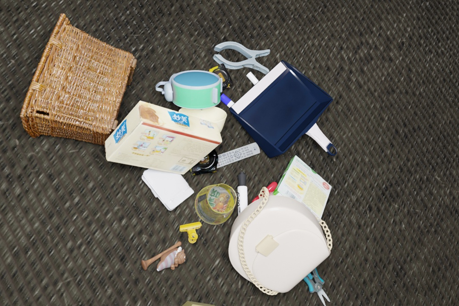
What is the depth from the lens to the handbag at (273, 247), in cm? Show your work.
Edge pixels: (242, 210), (314, 268)
Physical size parallel to the image plane ≈ 21.4 cm
Size in the image = √((314 − 242)² + (268 − 210)²) = 92 px
Focal length ≈ 390 px
Distance from the camera = focal length × physical size ÷ size in the image = 390 × 21.4 ÷ 92 = 90.7 cm
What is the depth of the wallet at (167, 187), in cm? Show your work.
Edge pixels: (145, 170), (176, 207)
Physical size parallel to the image plane ≈ 11.8 cm
Size in the image = √((176 − 145)² + (207 − 170)²) = 48 px
Distance from the camera = focal length × physical size ÷ size in the image = 390 × 11.8 ÷ 48 = 95.9 cm
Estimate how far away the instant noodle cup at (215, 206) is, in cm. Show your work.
Edge pixels: (194, 203), (236, 203)
Physical size parallel to the image plane ≈ 9.8 cm
Size in the image = 236 − 194 = 42 px
Distance from the camera = focal length × physical size ÷ size in the image = 390 × 9.8 ÷ 42 = 91.0 cm
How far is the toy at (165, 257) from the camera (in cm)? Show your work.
Edge pixels: (144, 270), (183, 249)
Physical size parallel to the image plane ≈ 10.1 cm
Size in the image = √((183 − 144)² + (270 − 249)²) = 44 px
Distance from the camera = focal length × physical size ÷ size in the image = 390 × 10.1 ÷ 44 = 89.5 cm
